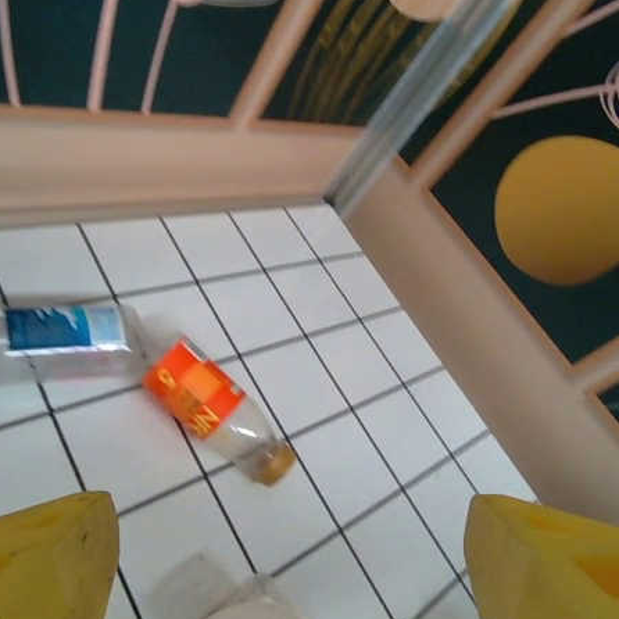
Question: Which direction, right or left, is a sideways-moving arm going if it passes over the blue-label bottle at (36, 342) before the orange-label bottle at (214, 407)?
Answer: right

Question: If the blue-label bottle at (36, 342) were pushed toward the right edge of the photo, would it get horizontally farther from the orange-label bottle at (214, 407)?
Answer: no

